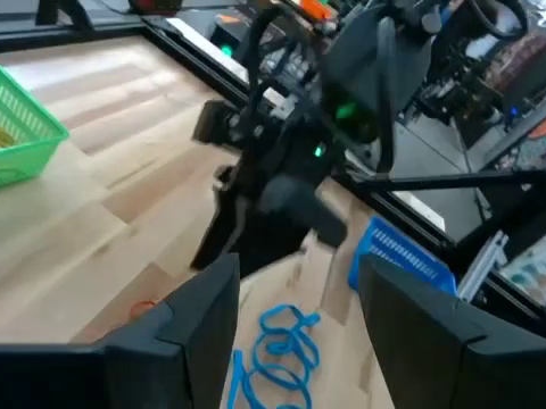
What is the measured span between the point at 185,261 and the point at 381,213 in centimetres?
43.5

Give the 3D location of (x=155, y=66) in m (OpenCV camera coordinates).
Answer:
(-0.206, -0.242, 0.642)

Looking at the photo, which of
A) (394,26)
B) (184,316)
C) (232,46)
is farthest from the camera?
(232,46)

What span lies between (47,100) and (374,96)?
0.403 m

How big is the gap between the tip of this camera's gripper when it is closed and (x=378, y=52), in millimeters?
171

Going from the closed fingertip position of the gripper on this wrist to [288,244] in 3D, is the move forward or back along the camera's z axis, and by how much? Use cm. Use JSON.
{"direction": "forward", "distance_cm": 16.1}

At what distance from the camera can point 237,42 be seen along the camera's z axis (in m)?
2.185

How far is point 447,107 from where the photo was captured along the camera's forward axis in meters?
1.729

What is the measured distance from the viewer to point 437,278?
55.6cm

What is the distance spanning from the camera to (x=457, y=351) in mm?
61

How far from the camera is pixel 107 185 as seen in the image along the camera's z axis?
1.315ft

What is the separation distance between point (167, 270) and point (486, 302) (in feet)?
2.069

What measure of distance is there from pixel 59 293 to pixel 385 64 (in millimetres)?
299

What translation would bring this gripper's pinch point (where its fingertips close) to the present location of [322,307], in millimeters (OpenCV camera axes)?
(51, 105, 336)

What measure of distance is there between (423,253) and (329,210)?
0.382 meters

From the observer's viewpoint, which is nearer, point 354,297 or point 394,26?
point 394,26

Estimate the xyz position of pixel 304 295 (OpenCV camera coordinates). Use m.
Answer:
(0.038, 0.111, 0.444)

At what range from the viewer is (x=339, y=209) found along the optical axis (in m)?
0.633

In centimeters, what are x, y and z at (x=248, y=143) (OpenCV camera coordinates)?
(-1.8, -4.5, 27.6)

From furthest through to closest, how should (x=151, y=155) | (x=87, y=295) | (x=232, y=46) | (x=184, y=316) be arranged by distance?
(x=232, y=46), (x=151, y=155), (x=87, y=295), (x=184, y=316)

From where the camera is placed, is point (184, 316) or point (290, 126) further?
point (290, 126)

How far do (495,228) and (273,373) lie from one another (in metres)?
0.499

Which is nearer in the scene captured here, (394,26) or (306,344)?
(394,26)

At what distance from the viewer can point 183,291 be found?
0.078 meters

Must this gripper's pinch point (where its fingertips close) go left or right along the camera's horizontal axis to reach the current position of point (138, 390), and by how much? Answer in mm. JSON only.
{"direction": "left", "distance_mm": 25}

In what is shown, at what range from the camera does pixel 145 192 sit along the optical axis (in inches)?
16.69

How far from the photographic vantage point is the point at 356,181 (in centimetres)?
69.2
